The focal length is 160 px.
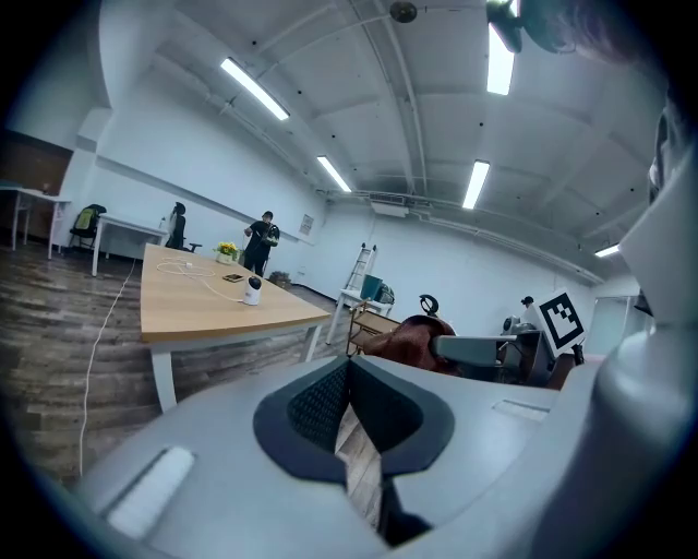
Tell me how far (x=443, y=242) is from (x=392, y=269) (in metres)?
1.44

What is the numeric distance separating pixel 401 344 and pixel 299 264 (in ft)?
16.80

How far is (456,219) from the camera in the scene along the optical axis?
340.8 cm

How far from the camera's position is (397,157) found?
9.238ft

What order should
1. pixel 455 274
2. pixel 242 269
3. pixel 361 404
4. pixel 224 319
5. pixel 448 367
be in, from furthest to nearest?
pixel 455 274 > pixel 242 269 > pixel 224 319 > pixel 448 367 > pixel 361 404

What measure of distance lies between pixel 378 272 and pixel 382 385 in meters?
4.26

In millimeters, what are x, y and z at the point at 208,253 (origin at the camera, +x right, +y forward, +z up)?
(-2834, 2771, 446)

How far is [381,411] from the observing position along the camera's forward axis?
78 mm

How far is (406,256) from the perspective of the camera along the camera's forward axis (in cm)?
403.8

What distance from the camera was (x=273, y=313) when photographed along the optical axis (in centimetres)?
61.4

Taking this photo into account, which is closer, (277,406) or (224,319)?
(277,406)

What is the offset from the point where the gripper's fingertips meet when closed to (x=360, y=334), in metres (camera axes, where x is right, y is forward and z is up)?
(0.117, 1.462, -0.530)

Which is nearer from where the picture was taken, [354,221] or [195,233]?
[195,233]

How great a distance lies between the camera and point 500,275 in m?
2.99

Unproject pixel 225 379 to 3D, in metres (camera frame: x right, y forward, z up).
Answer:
(-0.887, 0.915, -0.753)

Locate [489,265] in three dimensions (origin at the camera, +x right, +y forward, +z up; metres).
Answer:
(3.279, 3.140, 0.228)

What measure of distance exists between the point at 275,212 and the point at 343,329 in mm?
3195

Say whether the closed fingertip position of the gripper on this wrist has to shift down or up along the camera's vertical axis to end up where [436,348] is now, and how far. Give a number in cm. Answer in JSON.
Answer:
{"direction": "down", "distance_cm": 3.6}

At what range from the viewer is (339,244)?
4.90 metres

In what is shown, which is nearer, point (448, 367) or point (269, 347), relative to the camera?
point (448, 367)

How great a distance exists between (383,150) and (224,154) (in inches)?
121.45

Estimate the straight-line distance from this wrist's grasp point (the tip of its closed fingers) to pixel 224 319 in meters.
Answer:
0.50

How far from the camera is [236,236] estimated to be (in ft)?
10.45

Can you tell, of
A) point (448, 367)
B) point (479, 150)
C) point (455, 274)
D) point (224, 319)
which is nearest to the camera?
point (448, 367)

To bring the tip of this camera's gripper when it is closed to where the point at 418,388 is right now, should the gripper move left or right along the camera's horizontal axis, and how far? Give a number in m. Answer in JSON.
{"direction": "right", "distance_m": 0.027}

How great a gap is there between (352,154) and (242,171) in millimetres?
2358

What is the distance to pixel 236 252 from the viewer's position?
3.978 ft
